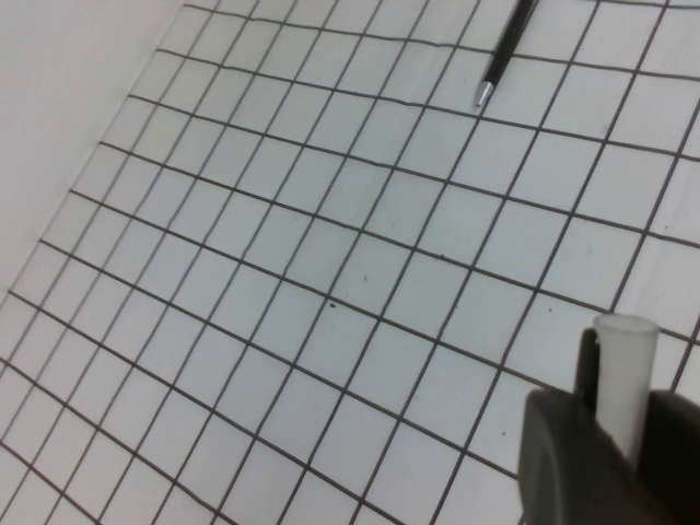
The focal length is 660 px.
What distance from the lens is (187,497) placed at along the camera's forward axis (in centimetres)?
39.7

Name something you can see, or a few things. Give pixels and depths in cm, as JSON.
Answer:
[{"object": "pen", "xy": [505, 49], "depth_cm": 42.9}, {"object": "whitish tube", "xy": [626, 371], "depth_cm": 10.8}]

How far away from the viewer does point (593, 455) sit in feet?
0.28

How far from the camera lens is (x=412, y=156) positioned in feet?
1.42

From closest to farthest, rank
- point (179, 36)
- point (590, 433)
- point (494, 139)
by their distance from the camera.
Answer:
point (590, 433), point (494, 139), point (179, 36)

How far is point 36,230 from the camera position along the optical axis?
21.46 inches

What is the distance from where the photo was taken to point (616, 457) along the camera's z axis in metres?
0.09

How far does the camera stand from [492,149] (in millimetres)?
409

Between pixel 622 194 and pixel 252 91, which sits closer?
pixel 622 194

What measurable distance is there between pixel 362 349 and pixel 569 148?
169mm

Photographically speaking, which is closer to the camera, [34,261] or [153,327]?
[153,327]

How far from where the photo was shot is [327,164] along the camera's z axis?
0.46 metres

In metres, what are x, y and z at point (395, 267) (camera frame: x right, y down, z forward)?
(0.030, -0.003, 0.404)

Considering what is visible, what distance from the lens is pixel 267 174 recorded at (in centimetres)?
47.8

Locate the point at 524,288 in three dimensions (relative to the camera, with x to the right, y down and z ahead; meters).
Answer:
(0.099, 0.009, 0.365)

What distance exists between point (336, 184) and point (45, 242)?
0.26m

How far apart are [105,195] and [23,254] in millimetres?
82

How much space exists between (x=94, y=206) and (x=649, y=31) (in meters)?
0.42
